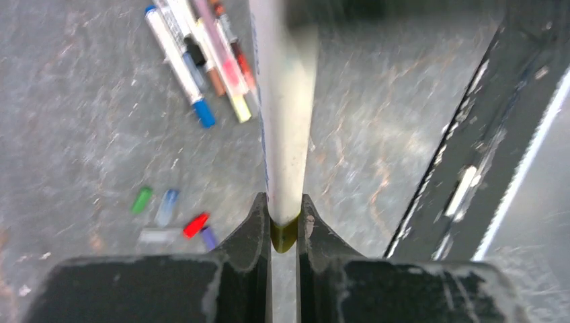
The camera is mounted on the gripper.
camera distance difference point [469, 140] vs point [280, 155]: 12 inches
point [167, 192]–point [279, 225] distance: 11 inches
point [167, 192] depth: 13 inches
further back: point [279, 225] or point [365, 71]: point [365, 71]
